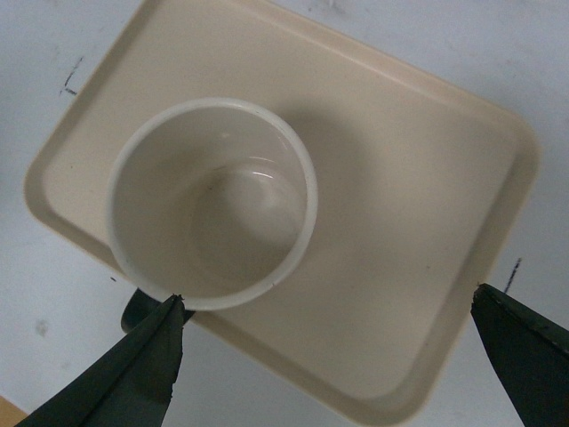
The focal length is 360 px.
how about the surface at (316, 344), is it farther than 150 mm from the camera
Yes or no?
Yes.
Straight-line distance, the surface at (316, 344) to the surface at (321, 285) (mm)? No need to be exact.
Approx. 37 mm.
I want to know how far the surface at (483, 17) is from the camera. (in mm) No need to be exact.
Approx. 259 mm.
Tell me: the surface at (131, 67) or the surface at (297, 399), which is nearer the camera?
The surface at (297, 399).
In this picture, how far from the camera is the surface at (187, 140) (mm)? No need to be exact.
Approx. 185 mm.
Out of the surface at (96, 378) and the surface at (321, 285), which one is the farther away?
The surface at (321, 285).
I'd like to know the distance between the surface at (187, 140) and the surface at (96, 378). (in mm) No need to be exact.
Approx. 138 mm.
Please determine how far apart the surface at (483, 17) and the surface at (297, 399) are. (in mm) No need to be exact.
Approx. 299 mm.
